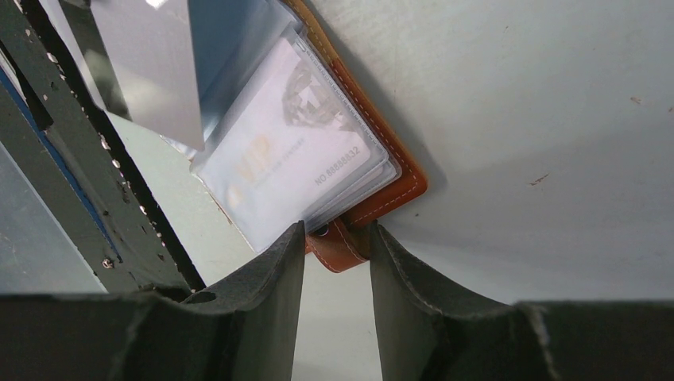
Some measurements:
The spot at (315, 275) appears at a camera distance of 18.4 cm.
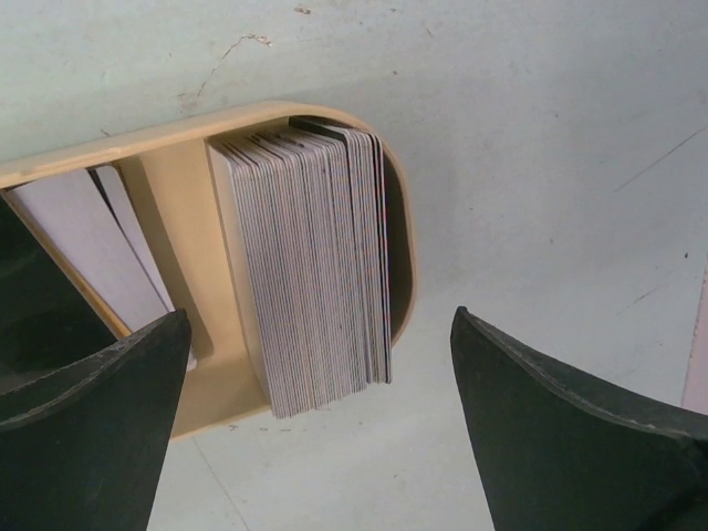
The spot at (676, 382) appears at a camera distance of 33.6 cm.
